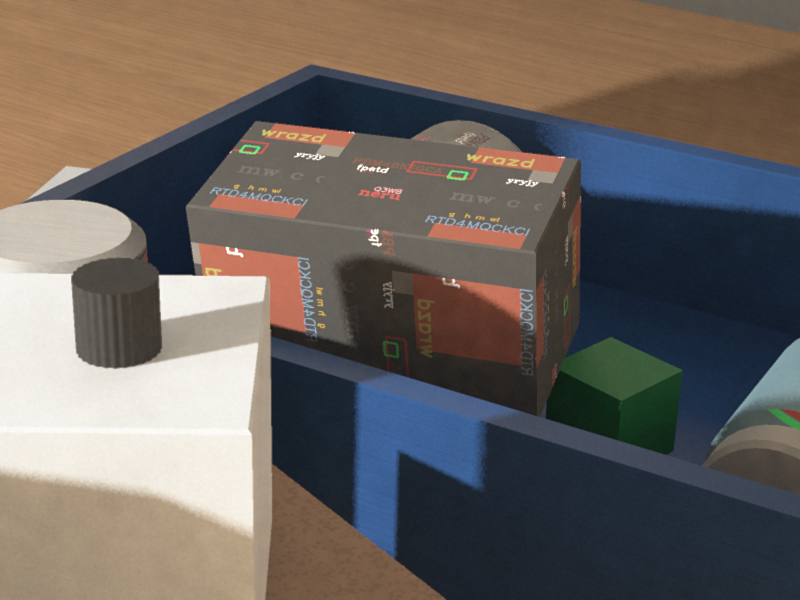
What's the camera's distance to the cube at (x=618, y=395), in inches? Leave out the unit.
23.3

What's the camera's distance to the cap at (x=117, y=312), in inches? Leave out the unit.
14.1

What's the camera's distance to the box at (x=404, y=253), in inches? Leave out the unit.
22.0

What's the camera's distance to the point at (x=653, y=133), in inches? Leave out the unit.
37.3

